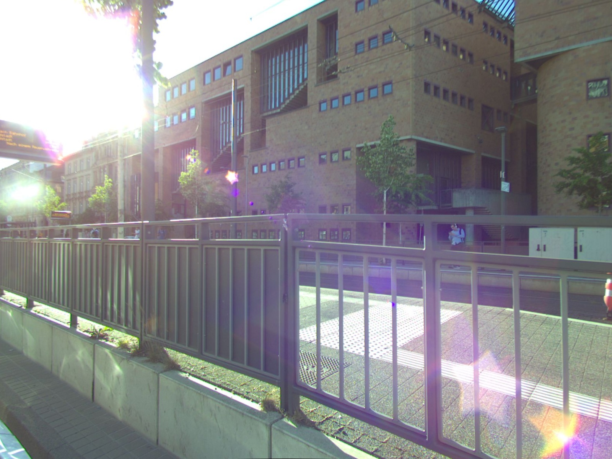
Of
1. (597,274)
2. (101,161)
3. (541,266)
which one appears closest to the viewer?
(597,274)

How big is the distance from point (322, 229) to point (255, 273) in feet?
60.2

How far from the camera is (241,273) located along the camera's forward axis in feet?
47.3

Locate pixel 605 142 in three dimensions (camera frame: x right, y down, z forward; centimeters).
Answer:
(1449, -412, 1921)

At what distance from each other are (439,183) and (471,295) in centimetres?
2460

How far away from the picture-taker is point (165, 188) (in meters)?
49.4

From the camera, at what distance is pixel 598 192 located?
19.5m

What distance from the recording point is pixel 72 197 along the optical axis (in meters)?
68.1

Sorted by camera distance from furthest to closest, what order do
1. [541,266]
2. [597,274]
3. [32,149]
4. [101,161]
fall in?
[101,161]
[541,266]
[597,274]
[32,149]

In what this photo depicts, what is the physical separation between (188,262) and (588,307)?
16.1 meters

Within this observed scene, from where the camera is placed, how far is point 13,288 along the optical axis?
489 centimetres

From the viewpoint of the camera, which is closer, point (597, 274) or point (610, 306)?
point (610, 306)

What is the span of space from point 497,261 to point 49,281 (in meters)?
13.0

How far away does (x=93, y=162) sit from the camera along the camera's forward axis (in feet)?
206

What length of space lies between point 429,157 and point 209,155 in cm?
2468

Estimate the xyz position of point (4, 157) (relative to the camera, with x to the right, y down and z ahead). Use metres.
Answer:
(-6.71, -1.55, 8.18)

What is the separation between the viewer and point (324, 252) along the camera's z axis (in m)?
17.4

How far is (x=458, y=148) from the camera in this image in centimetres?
3153

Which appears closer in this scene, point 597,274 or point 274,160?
point 597,274

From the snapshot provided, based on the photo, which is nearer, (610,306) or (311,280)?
(610,306)

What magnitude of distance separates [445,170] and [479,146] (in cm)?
383

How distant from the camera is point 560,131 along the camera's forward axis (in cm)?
2538

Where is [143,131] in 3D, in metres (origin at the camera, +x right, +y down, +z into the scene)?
(-1.34, -0.79, 3.07)
